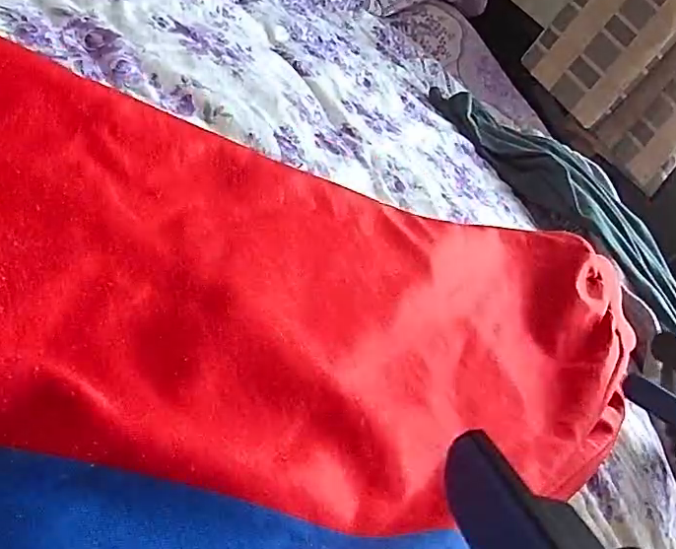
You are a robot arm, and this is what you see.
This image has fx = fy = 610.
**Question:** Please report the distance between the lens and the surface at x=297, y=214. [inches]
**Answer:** ~8.2 inches.

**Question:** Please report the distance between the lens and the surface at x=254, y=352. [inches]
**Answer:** ~6.1 inches.

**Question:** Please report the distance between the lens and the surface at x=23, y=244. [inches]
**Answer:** ~5.1 inches.

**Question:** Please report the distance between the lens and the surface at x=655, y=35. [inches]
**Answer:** ~29.4 inches.

